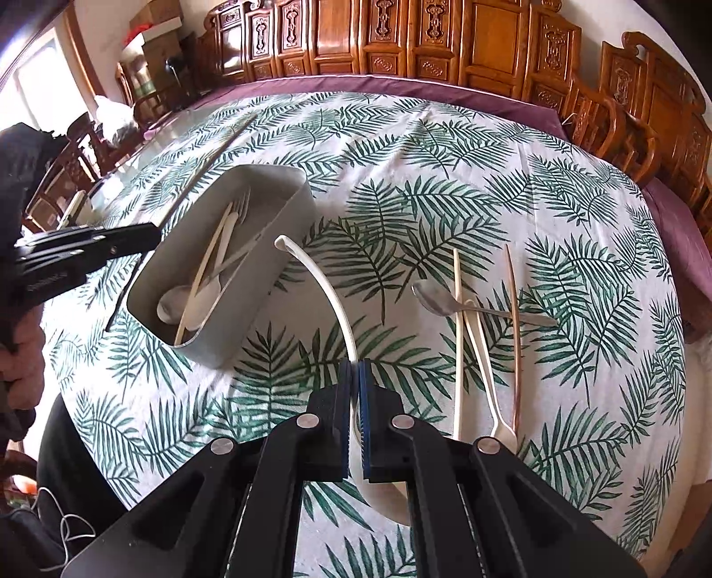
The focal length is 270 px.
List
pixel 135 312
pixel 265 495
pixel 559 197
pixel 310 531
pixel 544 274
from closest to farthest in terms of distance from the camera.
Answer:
1. pixel 265 495
2. pixel 310 531
3. pixel 135 312
4. pixel 544 274
5. pixel 559 197

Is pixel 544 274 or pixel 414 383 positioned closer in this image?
pixel 414 383

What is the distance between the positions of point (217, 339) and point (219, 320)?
0.63 inches

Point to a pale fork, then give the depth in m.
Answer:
(485, 374), 0.187 m

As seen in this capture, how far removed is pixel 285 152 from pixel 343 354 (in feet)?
1.096

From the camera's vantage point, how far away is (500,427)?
16.8 cm

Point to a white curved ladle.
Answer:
(321, 280)

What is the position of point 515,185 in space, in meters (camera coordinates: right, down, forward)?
(0.212, -0.152, 0.295)

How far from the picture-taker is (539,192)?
28.7 cm

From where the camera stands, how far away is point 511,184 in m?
0.296

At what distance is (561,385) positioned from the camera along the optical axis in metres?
0.176

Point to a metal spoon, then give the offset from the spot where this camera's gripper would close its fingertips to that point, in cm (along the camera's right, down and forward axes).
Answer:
[434, 300], offset (6.6, -3.6, 9.4)

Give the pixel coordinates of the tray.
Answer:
(285, 214)

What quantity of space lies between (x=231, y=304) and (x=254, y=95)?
1.228 metres

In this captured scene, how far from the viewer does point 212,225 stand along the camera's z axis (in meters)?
0.282

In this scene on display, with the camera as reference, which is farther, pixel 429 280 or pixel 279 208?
pixel 279 208

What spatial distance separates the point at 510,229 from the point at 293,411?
27.9 centimetres

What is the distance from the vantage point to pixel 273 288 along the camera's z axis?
0.250 meters

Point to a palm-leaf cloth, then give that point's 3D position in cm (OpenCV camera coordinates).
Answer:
(445, 156), at (12.8, -20.2, 33.2)

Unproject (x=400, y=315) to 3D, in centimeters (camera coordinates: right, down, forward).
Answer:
(3.8, 1.2, 22.4)

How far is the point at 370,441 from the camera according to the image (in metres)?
0.075

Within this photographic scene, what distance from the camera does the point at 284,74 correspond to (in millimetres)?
1044
